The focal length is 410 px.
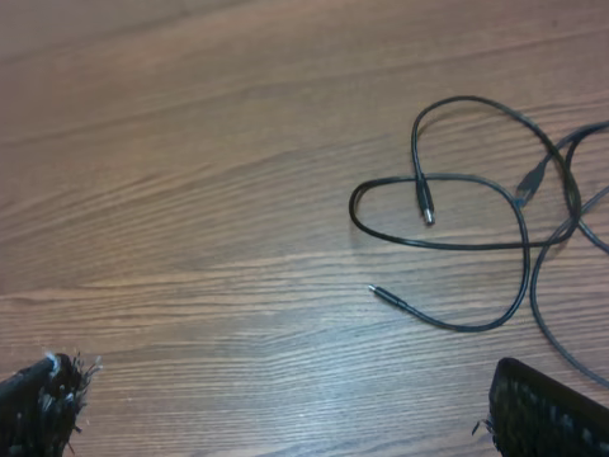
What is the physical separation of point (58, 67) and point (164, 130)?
22.8 cm

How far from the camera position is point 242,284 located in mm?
396

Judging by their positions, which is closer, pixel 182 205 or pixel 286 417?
pixel 286 417

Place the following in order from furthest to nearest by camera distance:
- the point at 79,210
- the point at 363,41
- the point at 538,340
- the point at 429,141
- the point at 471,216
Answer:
the point at 363,41 > the point at 79,210 > the point at 429,141 > the point at 471,216 > the point at 538,340

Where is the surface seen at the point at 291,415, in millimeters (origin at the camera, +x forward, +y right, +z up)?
(343, -11, -156)

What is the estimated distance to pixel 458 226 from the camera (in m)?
0.38

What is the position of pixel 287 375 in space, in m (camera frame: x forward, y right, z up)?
(0.357, -0.015, -0.127)

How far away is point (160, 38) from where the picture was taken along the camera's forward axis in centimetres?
56.0

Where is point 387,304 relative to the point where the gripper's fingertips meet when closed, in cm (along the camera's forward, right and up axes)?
(27.2, 7.6, -3.2)

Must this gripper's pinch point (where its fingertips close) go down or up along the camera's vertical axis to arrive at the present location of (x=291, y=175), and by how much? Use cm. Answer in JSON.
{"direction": "up", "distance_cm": 9.0}

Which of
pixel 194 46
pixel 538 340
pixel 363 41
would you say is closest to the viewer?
pixel 538 340

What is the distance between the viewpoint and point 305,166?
17.20 inches

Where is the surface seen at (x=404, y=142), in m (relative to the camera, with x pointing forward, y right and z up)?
(0.428, 0.103, 0.089)

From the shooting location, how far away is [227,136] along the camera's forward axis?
0.47 meters

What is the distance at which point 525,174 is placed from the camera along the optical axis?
393mm

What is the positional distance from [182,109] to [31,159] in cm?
20.7

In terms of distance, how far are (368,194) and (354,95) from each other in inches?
4.99

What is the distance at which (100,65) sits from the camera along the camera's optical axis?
1.835 feet

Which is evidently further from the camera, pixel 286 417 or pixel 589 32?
pixel 589 32

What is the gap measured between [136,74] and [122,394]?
0.40 metres

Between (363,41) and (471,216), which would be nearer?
(471,216)

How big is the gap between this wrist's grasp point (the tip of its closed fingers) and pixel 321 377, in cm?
27.3

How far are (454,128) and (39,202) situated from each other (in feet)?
1.57

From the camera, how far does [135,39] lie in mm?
568

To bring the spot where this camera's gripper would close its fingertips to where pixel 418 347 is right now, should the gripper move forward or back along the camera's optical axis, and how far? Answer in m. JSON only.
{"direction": "forward", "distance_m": 0.254}

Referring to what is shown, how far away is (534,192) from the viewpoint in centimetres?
38.4

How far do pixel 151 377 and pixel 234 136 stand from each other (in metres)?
0.27
